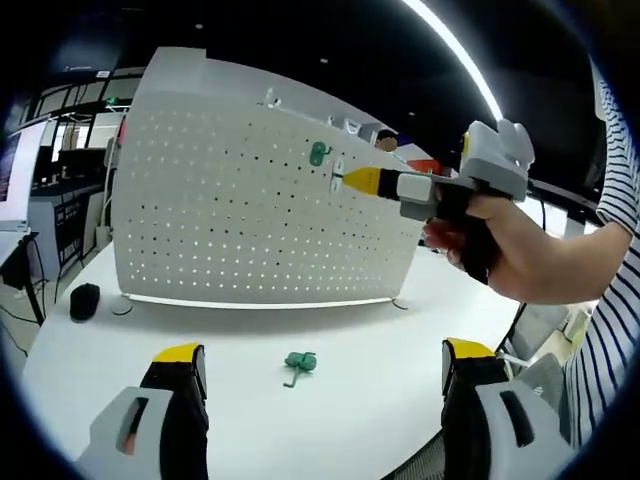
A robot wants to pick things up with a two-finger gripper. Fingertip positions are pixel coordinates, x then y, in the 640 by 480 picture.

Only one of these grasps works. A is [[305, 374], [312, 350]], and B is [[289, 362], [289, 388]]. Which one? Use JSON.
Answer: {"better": "A", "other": "finger_hits_object"}

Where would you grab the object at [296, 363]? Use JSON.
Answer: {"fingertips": [[300, 351], [300, 374]]}

